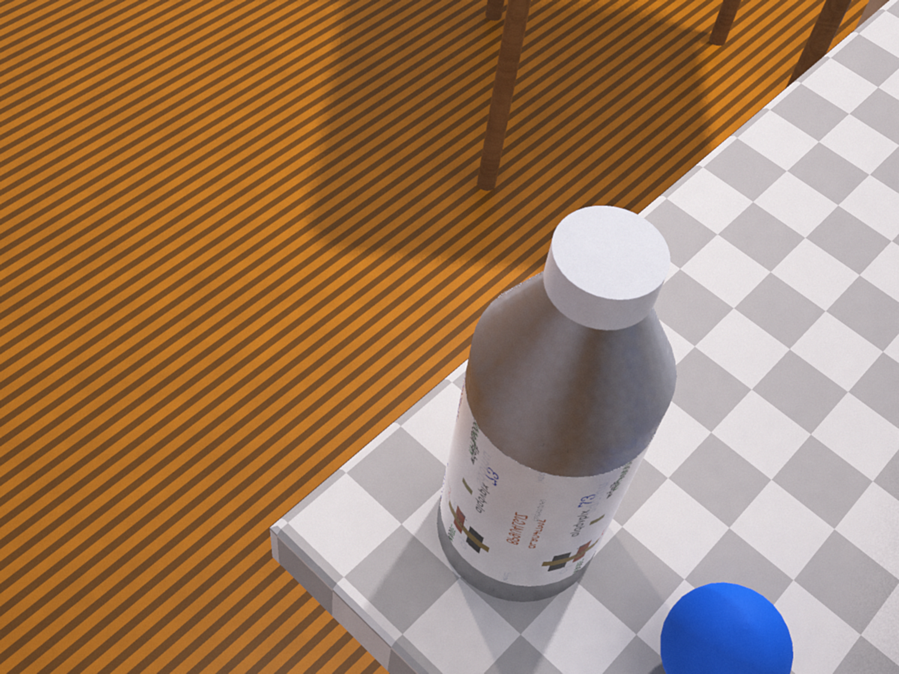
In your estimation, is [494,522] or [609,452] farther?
[494,522]

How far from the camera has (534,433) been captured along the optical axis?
29.9cm

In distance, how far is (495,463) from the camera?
1.055 feet

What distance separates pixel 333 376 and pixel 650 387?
112.9cm

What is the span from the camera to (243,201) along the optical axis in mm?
1558

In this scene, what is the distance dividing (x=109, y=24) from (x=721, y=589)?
161.7 centimetres

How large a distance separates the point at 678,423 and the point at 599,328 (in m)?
0.174

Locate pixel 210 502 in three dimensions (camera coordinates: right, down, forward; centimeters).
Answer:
(-28.1, 19.5, 129.3)

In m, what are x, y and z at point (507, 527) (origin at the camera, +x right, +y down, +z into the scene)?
(0.018, 0.060, 0.346)

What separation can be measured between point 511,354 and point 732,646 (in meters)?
0.126

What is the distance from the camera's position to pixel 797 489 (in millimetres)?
427

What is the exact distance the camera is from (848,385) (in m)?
0.458

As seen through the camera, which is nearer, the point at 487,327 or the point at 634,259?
the point at 634,259

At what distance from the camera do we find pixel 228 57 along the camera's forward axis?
1721 mm

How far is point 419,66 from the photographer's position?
1.752 m

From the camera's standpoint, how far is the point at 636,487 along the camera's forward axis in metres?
0.421

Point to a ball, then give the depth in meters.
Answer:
(725, 633), 0.347 meters

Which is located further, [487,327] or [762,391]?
[762,391]
